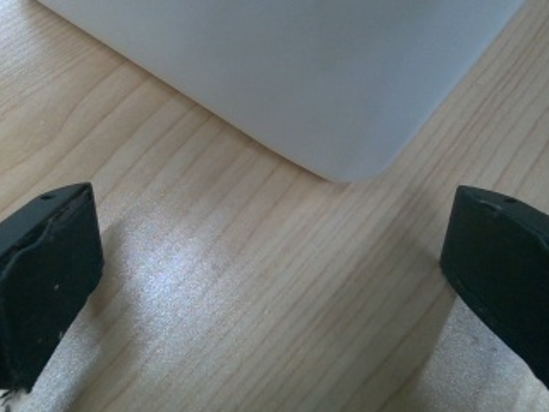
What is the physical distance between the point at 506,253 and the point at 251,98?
0.233 ft

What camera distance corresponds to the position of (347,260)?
10.7 centimetres

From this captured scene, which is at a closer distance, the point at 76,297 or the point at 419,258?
the point at 76,297

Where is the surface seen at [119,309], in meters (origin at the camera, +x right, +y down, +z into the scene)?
(-0.041, 0.028, 0.096)

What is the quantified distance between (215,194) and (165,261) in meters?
0.024

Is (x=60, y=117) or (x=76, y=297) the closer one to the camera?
(x=76, y=297)

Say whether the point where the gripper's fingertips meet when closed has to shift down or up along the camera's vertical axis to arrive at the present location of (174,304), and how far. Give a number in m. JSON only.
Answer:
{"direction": "down", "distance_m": 0.024}

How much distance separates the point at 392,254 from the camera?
0.357ft

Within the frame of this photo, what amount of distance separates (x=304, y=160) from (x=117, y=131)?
2.38 inches

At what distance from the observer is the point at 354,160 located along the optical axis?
10.4 centimetres

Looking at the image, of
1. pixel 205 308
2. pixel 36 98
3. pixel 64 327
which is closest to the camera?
pixel 64 327

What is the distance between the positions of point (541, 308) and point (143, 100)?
118 mm

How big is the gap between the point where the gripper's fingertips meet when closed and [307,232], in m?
0.010

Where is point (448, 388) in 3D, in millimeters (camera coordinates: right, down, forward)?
(44, 46, 96)

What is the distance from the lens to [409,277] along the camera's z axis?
4.21 inches

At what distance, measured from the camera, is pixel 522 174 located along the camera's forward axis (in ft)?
0.403

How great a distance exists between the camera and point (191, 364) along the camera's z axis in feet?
0.304

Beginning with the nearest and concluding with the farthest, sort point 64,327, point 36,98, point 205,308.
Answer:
point 64,327 < point 205,308 < point 36,98

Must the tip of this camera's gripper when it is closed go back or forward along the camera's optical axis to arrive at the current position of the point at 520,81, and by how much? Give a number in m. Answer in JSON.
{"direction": "forward", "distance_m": 0.025}

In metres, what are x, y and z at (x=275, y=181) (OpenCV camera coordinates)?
(0.000, -0.008, 0.115)

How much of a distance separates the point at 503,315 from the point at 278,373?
0.170 feet

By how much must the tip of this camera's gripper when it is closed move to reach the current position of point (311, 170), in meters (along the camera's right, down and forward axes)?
(0.009, -0.013, 0.001)

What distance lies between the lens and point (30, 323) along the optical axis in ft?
0.204

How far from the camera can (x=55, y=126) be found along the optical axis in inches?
4.53

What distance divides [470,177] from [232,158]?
7.5 centimetres

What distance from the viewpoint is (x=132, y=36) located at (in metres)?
0.114
